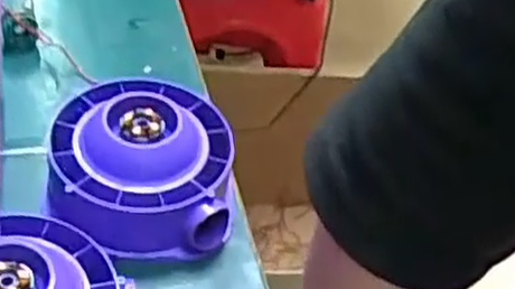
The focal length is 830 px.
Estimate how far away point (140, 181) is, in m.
0.549
